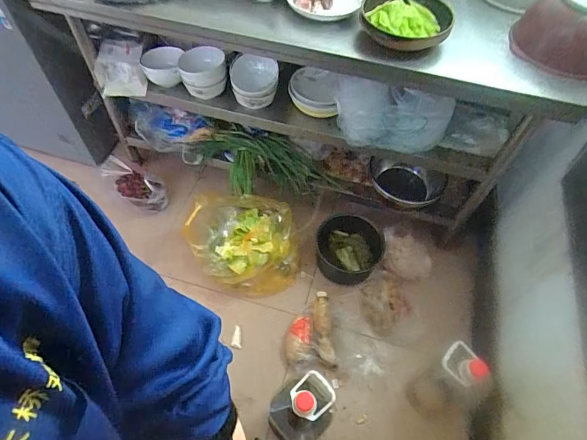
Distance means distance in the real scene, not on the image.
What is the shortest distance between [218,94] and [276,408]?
0.988 metres

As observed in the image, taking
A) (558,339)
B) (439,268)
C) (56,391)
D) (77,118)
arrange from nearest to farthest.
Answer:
(56,391) → (558,339) → (439,268) → (77,118)

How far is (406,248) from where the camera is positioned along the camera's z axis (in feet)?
4.991

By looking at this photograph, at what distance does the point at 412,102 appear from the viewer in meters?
1.082

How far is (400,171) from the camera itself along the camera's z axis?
153.9 cm

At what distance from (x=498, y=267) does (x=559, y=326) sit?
0.376m

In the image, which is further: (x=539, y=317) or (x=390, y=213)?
(x=390, y=213)

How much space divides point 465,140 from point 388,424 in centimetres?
93.0

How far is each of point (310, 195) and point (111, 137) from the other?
2.956 feet

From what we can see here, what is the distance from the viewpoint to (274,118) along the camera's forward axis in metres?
1.381

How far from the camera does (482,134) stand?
3.984 feet

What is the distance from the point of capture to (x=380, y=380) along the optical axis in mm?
1350

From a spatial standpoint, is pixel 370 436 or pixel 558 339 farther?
pixel 370 436

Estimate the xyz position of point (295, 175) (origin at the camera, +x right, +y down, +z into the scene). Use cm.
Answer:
(0.6, -17.3, 153.3)

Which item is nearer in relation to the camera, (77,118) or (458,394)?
(458,394)

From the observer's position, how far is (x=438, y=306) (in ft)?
4.827

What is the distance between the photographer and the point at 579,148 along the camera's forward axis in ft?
3.594

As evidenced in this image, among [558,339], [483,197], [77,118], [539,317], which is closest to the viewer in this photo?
[558,339]

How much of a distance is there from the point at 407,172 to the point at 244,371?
0.944 meters

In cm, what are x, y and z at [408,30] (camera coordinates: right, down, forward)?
(28.2, -46.6, 97.4)

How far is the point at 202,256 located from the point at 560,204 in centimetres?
113.9

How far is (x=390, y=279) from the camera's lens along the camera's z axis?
1.500 meters

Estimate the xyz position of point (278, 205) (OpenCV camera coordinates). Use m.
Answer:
(-0.052, -0.049, 1.386)
